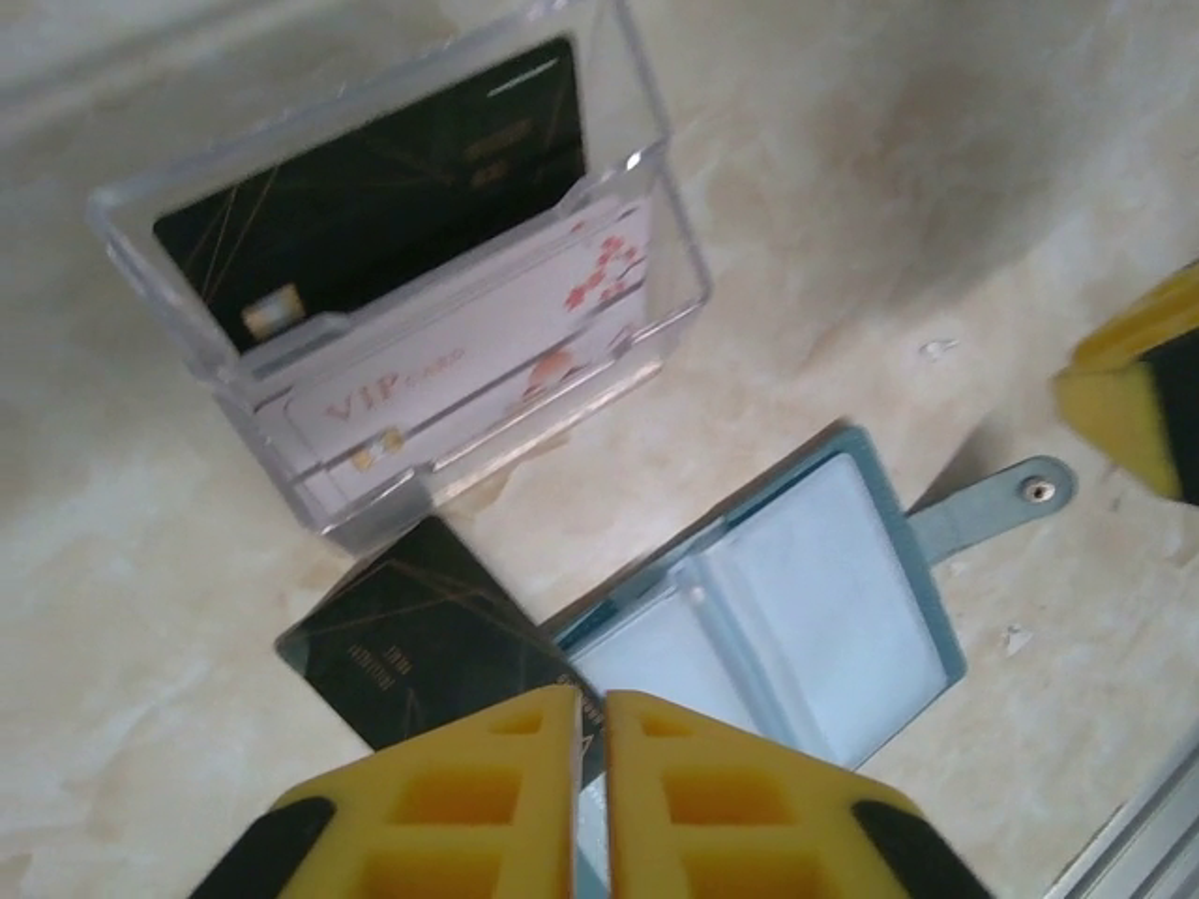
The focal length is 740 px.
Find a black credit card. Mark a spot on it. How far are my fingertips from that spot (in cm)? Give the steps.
Where the fingertips would meet: at (593, 724), depth: about 9.4 cm
Black credit card: at (323, 233), depth: about 13.6 cm
Ahead = object depth - fingertip depth = 13.6 - 9.4 = 4.2 cm
Right of the fingertips: about -5.0 cm
Down from the fingertips: about -7.6 cm
Distance = sqrt(ahead^2 + right^2 + down^2) = sqrt(4.2^2 + (-5.0)^2 + (-7.6)^2) = 10.0 cm
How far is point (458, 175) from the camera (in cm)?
14.4
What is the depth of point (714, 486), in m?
0.226
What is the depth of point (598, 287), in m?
0.168
